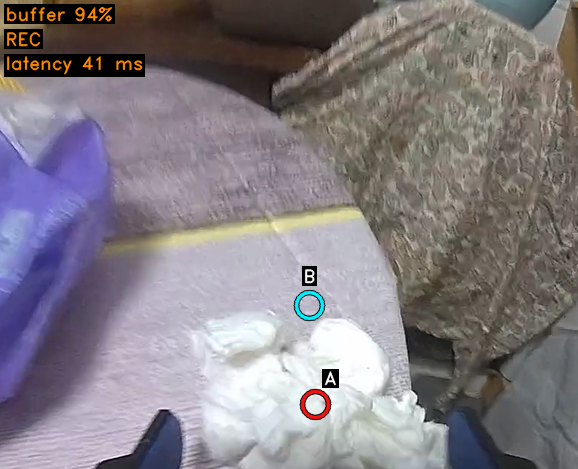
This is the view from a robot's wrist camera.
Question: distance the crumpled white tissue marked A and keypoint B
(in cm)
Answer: 7.6 centimetres

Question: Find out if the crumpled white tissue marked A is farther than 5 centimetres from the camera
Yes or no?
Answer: Yes

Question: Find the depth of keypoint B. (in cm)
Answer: 19.0 centimetres

